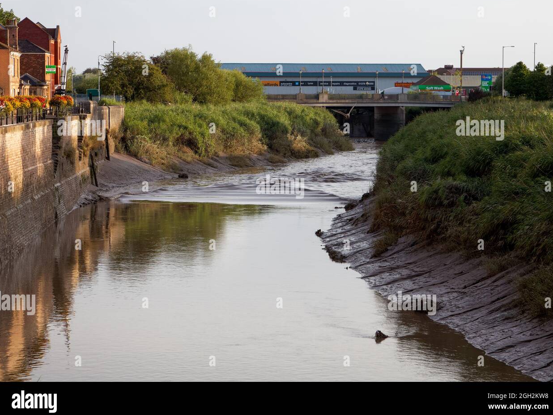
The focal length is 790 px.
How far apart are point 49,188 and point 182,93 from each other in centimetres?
4823

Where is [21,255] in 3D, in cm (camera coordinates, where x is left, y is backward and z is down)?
(810, -2527, 152)

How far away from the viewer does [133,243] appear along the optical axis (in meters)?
28.4

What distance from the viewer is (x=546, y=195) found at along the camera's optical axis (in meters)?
18.1

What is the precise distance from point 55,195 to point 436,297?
20274 millimetres

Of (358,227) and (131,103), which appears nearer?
(358,227)

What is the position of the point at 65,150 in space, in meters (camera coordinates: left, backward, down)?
(9.88, -37.30, -2.69)

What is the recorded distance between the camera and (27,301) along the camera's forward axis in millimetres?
19684

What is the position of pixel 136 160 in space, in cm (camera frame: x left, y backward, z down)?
(957, -5442, -322)

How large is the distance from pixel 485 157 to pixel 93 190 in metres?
25.6

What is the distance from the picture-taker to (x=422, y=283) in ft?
66.6

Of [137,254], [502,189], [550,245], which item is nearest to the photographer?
[550,245]

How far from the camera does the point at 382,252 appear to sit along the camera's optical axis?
24.0 m

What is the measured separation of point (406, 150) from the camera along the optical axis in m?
36.9

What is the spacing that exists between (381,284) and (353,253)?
14.3 feet

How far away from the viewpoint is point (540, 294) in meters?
15.4

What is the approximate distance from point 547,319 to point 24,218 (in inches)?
721

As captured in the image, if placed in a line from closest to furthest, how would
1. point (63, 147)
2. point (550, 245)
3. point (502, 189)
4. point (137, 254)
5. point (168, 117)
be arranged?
point (550, 245), point (502, 189), point (137, 254), point (63, 147), point (168, 117)

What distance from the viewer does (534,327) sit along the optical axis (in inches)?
597

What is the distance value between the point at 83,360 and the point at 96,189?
99.0 feet

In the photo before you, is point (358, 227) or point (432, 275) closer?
point (432, 275)

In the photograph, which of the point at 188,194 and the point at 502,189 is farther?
the point at 188,194

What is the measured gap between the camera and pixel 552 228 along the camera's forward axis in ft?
55.0
